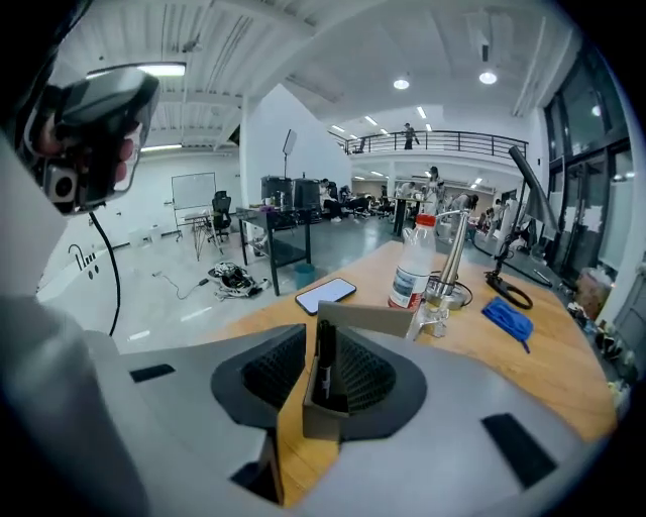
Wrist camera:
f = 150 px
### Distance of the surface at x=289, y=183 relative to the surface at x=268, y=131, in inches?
Best guess: 43.2 in.

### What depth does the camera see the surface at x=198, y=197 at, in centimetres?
That's 343.6 cm.

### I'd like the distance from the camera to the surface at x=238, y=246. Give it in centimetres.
The camera is 279.9 cm from the surface at x=238, y=246.

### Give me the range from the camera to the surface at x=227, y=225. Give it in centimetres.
It's roughly 322.7 cm from the lens.

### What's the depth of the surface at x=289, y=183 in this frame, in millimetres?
About 2811 mm from the camera.

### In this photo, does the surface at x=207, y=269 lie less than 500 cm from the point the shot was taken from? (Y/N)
Y

